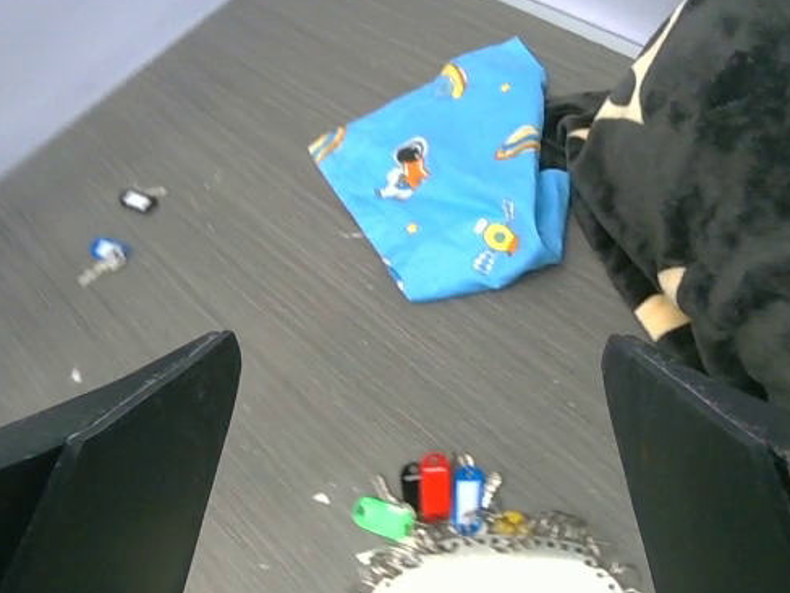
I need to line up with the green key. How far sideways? Roughly 2.7 cm left.
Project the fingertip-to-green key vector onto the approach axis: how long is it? The green key is 7.8 cm ahead.
